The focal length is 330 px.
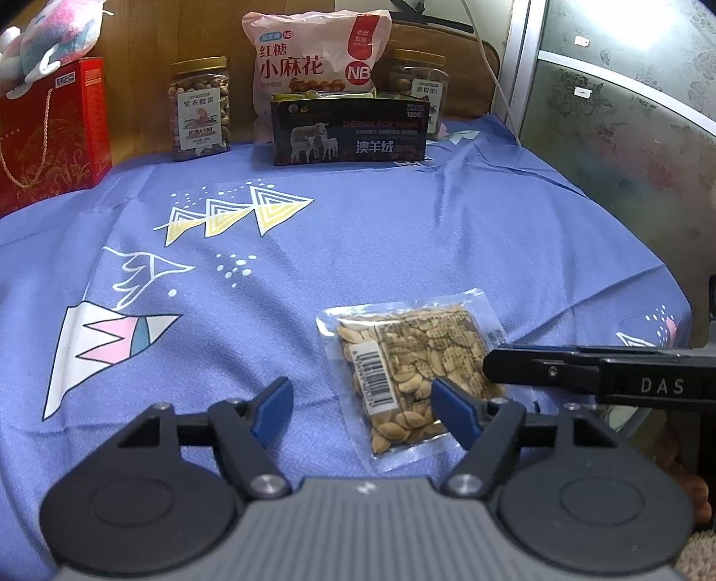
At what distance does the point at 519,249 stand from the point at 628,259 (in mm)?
182

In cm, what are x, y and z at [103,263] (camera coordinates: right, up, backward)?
(-20.8, 3.5, -20.0)

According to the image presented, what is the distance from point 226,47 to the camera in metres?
0.383

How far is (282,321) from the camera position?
18.8 centimetres

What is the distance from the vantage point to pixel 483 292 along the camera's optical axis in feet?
0.759

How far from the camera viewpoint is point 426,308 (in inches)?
8.06

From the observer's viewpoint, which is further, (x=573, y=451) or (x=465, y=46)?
(x=465, y=46)

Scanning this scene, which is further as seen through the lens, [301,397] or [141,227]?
[141,227]

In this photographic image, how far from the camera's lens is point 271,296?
201 mm

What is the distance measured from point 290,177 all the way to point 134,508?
34.5 cm

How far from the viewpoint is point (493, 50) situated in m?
0.536

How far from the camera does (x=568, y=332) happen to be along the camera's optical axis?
0.705ft

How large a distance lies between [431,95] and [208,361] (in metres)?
0.539

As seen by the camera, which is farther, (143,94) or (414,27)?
(414,27)

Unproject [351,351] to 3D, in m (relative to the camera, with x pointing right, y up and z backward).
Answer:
(-0.008, -0.023, -0.170)

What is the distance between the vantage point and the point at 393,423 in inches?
5.78

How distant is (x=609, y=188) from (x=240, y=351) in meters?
0.662
